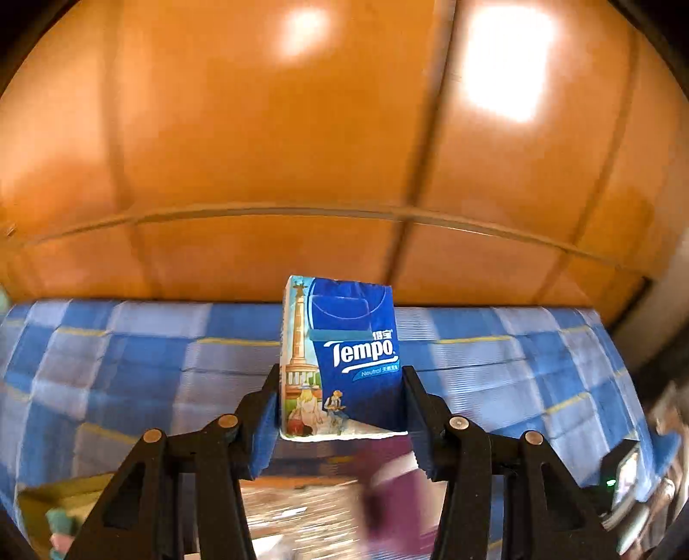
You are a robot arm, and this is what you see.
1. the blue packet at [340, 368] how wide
4.9 cm
